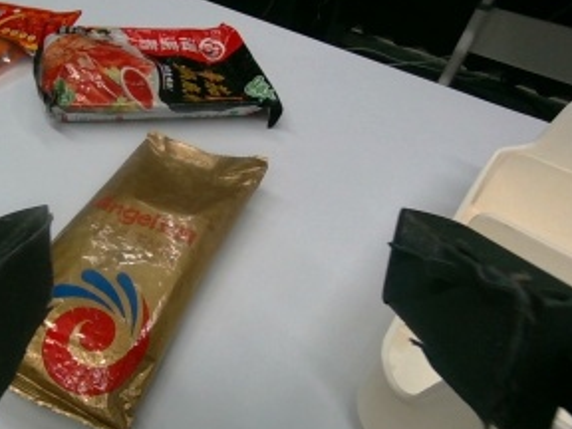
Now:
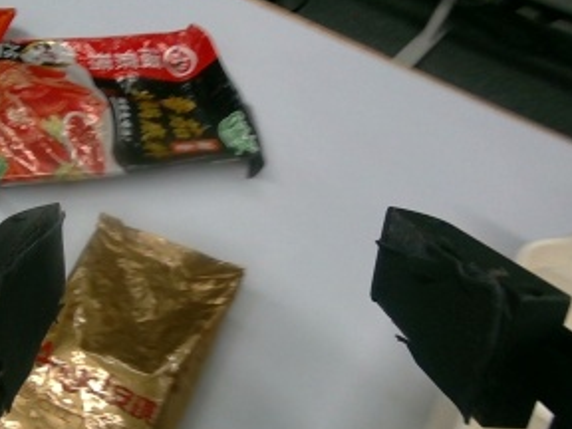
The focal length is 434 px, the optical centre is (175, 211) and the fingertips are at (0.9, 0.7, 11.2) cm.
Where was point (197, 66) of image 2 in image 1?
[226, 53]
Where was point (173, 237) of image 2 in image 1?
[206, 149]
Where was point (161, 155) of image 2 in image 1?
[198, 101]
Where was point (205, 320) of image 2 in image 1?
[236, 192]
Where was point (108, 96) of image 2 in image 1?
[155, 62]
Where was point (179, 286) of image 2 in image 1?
[212, 177]
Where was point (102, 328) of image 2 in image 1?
[151, 190]
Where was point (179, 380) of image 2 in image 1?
[214, 223]
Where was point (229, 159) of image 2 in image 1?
[253, 107]
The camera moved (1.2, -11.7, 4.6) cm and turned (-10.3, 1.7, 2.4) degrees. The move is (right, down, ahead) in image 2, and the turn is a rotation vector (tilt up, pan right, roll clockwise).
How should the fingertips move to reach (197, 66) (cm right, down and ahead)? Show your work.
Match in image 1: (226, 53)
Lens distortion: small
Corrected for the turn = (226, 53) rotated by (10.3, -1.7, -2.4) degrees = (208, -44)
Shift in y = -44 − 66 = -110 px
Pixels from centre = -44 − 211 = -255 px
Depth = (focal length × move down − pixels from centre × move ahead) / shift = (434 × (-11.7) − (-255) × 4.6) / (-110) = (-5077.8 − (-1173)) / (-110) = -3904.8 / (-110) = 35.5 cm
Right of the camera = (x − centre x) × depth / focal length = (197 − 175) × 35.5 / 434 = 1.8 cm
Down from the camera = (y − centre y) × depth / focal length = (66 − 211) × 35.5 / 434 = -11.9 cm
From the fingertips = (right, down, depth) − fingertips = (1.8, -11.9, 35.5) − (0.9, 0.7, 11.2) = (0.9, -12.6, 24.3) cm
Between the fingers? no
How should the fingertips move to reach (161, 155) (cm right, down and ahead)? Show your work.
Match in image 1: (198, 101)
Lens distortion: small
Corrected for the turn = (198, 101) rotated by (10.3, -1.7, -2.4) degrees = (180, 13)
Shift in y = 13 − 155 = -142 px
Pixels from centre = 13 − 211 = -198 px
Depth = (focal length × move down − pixels from centre × move ahead) / shift = (434 × (-11.7) − (-198) × 4.6) / (-142) = (-5077.8 − (-910.8)) / (-142) = -4167 / (-142) = 29.3 cm
Right of the camera = (x − centre x) × depth / focal length = (161 − 175) × 29.3 / 434 = -0.9 cm
Down from the camera = (y − centre y) × depth / focal length = (155 − 211) × 29.3 / 434 = -3.8 cm
From the fingertips = (right, down, depth) − fingertips = (-0.9, -3.8, 29.3) − (0.9, 0.7, 11.2) = (-1.8, -4.5, 18.1) cm
Between the fingers? no
